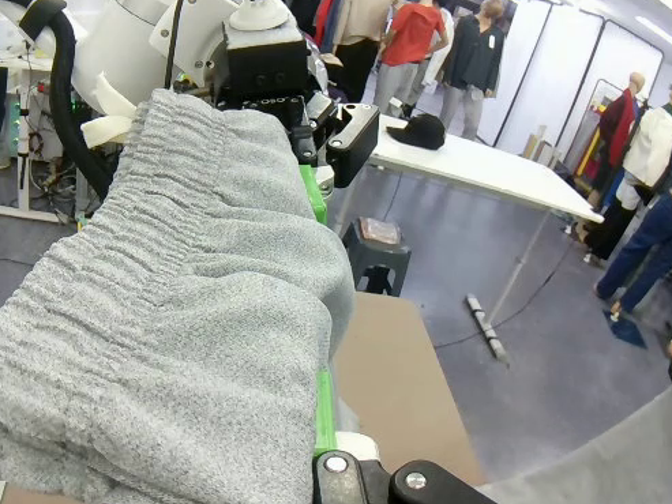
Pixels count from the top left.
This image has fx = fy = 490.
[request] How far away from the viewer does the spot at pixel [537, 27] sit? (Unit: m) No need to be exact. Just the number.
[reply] 4.83
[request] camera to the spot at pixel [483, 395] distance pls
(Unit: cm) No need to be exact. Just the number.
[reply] 204
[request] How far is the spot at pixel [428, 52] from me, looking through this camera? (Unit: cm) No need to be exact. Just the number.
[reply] 364
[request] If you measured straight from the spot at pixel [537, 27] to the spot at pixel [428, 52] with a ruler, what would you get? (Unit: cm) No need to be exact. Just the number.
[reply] 216
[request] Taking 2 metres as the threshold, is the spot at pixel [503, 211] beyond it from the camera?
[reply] Yes
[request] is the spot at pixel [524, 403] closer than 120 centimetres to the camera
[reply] No
